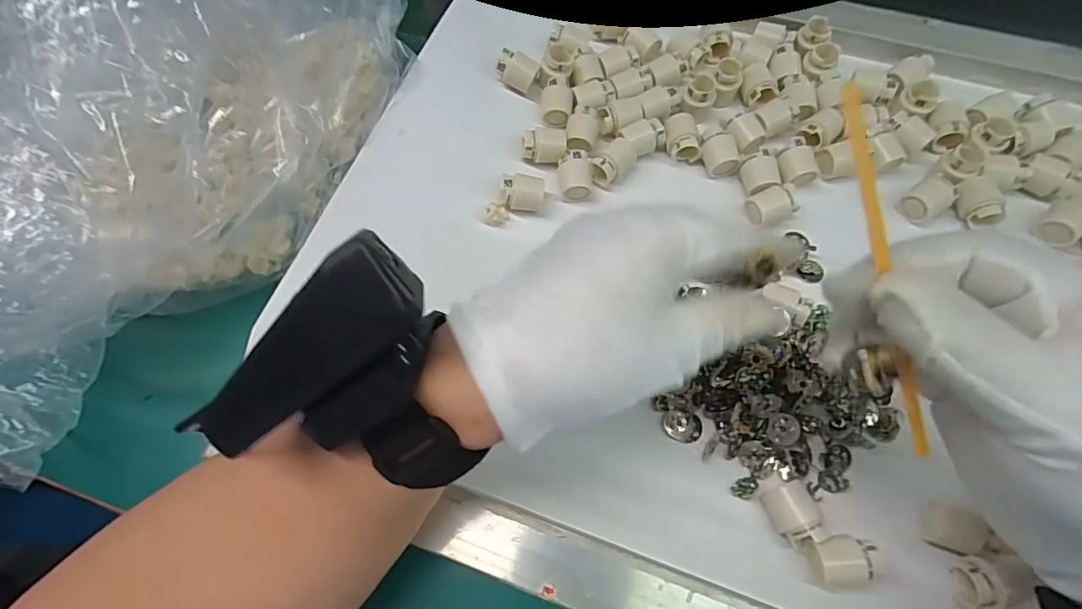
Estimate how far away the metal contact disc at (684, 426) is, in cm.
26.1
